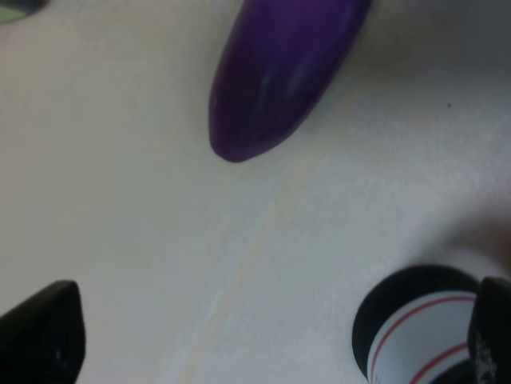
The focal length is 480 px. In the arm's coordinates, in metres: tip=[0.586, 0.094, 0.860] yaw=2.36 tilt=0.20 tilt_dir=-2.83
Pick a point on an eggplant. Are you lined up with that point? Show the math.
Eggplant: at (279, 72)
Going straight down, the gripper lands at: (240, 197)
Offset right in the image: about 0.017 m
Offset up in the image: about 0.063 m
Image right, in the arm's axes = (cos(yaw), sin(yaw)) = (cos(2.36), sin(2.36)) = (-0.710, 0.704)
Image up, in the arm's axes = (-sin(yaw), cos(yaw)) = (-0.704, -0.710)
Move = offset right * image right + offset up * image up = 0.017 * (-0.710, 0.704) + 0.063 * (-0.704, -0.710) = (-0.056, -0.033) m
Goal = tip + move = (0.586, 0.094) + (-0.056, -0.033) = (0.530, 0.061) m
Distance to move = sqrt((-0.056)^2 + (-0.033)^2) = 0.065 m
Lined up (within 0.02 m)? 0.065 >= 0.02, so no
